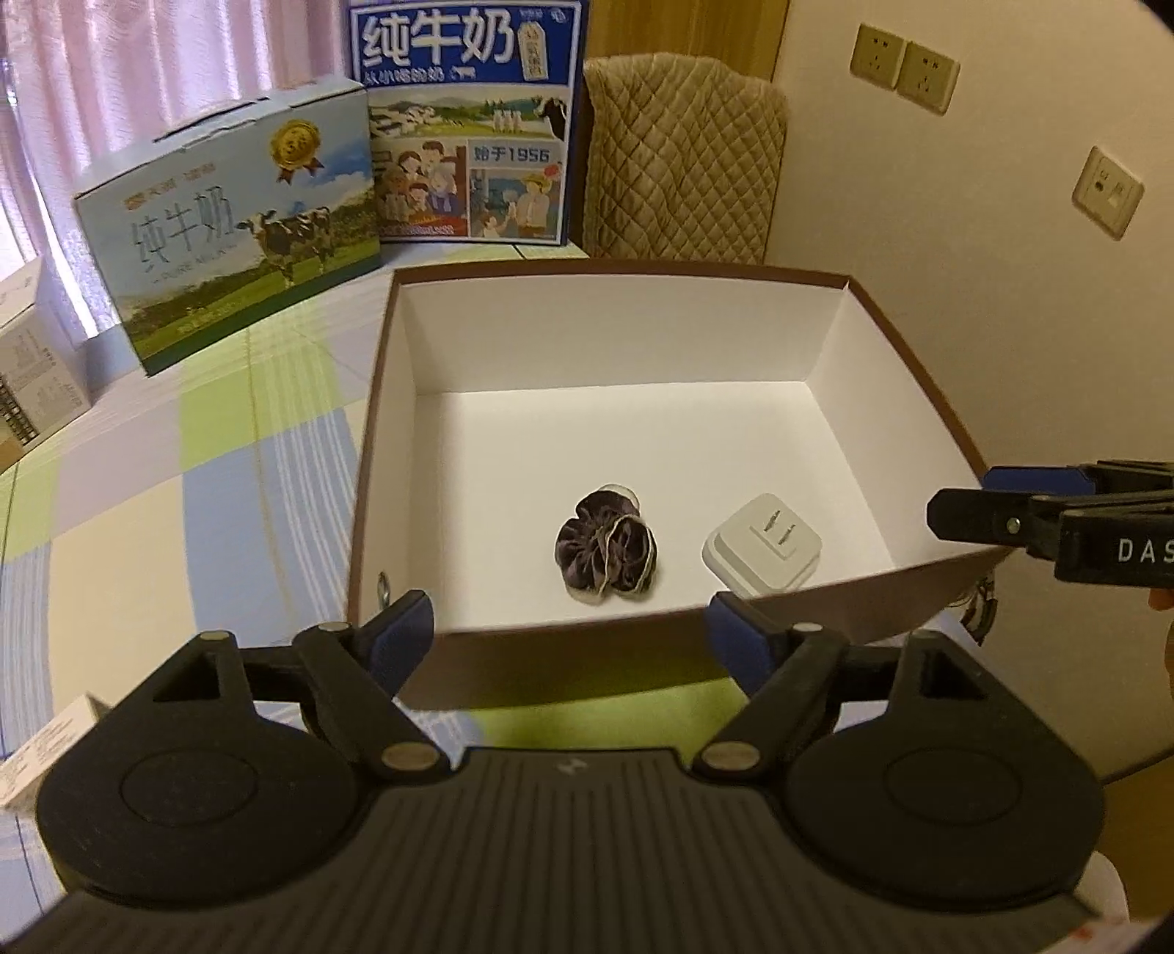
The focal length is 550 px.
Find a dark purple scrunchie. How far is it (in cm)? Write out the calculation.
Position in the image: (604, 551)
Opposite edges: (583, 498), (624, 595)
Apparent size = sqrt((624 - 583)^2 + (595 - 498)^2) = 105 px
Real size ≈ 6.4 cm
Distance from the camera = focal length * real size / apparent size = 550 * 6.4 / 105 = 33.5 cm
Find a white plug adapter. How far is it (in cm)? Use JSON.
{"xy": [762, 551], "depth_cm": 32.3}
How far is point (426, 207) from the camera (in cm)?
52.9
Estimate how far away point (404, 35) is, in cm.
37.5
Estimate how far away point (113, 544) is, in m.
0.306
